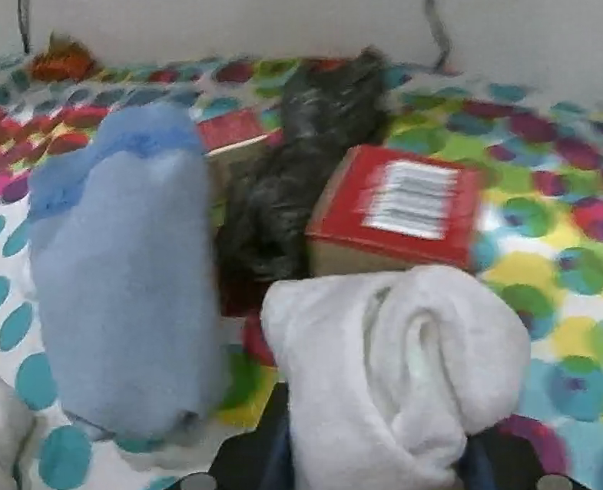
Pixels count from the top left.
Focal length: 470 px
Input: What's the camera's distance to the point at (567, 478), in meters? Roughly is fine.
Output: Looks like 0.07 meters.
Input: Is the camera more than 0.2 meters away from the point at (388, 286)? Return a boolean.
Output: False
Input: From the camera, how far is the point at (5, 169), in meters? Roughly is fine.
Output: Estimated at 0.27 meters.
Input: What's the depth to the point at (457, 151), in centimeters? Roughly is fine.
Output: I'd estimate 21 centimeters.
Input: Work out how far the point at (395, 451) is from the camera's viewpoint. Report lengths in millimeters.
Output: Estimated at 83 millimeters.
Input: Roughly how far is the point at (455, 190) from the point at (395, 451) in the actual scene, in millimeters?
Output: Around 80 millimeters.
